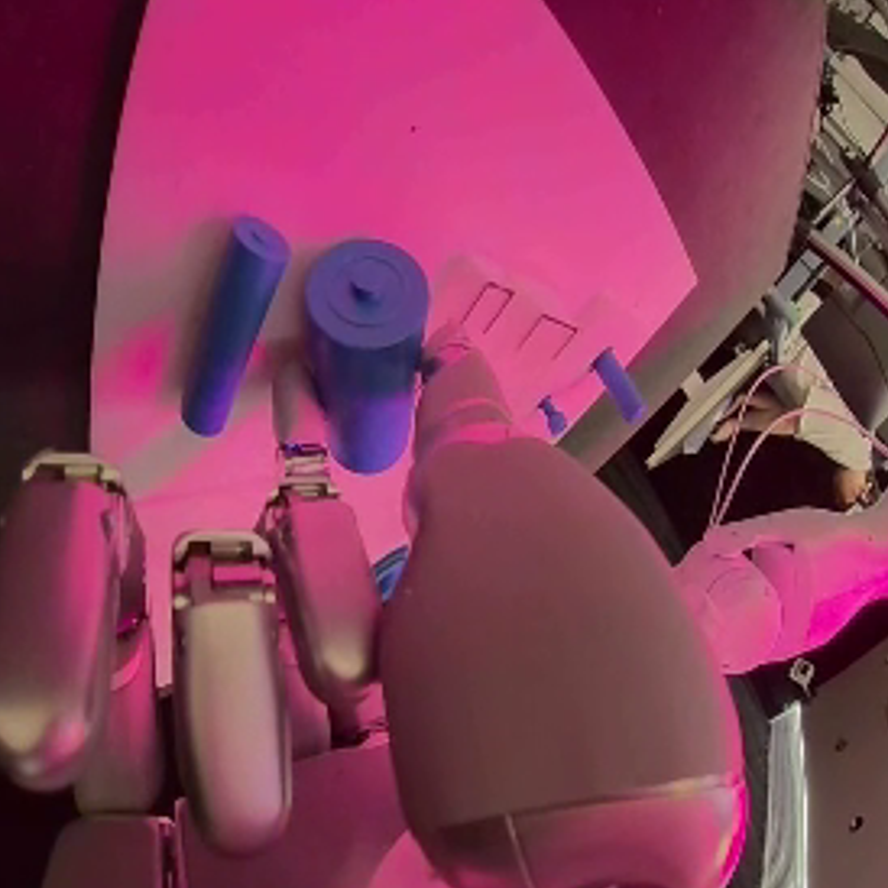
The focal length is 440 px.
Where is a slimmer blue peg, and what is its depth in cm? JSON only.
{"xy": [228, 315], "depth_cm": 9.1}
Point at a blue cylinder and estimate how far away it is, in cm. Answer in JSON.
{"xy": [367, 348], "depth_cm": 10.8}
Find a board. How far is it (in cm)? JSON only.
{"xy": [380, 72], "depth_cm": 8.1}
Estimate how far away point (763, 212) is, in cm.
27.7
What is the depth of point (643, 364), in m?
0.391
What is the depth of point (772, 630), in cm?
29.4
